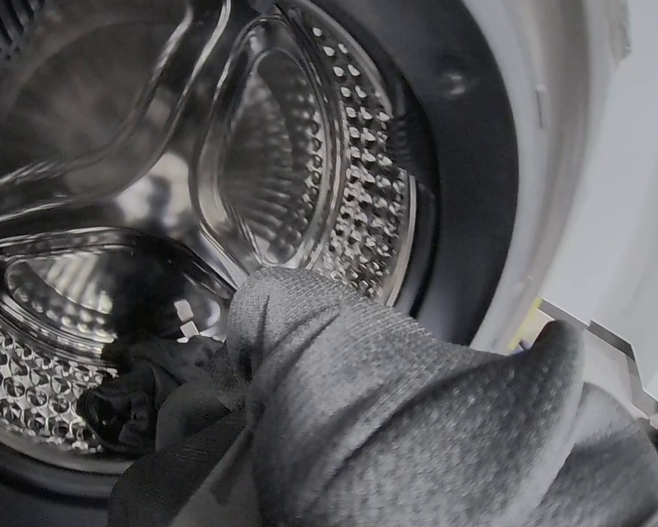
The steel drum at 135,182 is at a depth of 26.5 cm.
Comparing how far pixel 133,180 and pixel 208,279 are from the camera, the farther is pixel 208,279.
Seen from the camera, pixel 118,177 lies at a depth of 25.2 cm.
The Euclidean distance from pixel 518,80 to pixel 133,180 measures 33.2 cm.
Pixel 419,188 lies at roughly 16.5 cm from the camera.
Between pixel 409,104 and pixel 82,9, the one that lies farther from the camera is pixel 82,9.
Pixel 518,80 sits 10.1 cm from the camera.
